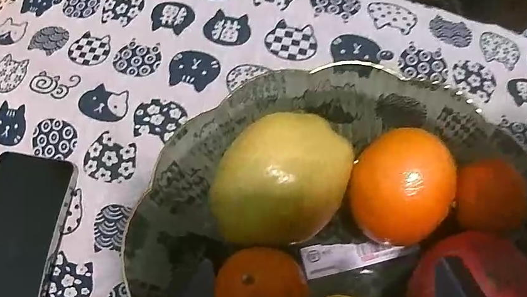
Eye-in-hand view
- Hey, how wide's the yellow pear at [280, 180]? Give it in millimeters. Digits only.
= 67
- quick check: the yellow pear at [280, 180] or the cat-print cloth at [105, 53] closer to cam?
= yellow pear
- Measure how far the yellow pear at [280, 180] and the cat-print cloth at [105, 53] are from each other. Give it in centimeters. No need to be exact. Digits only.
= 20
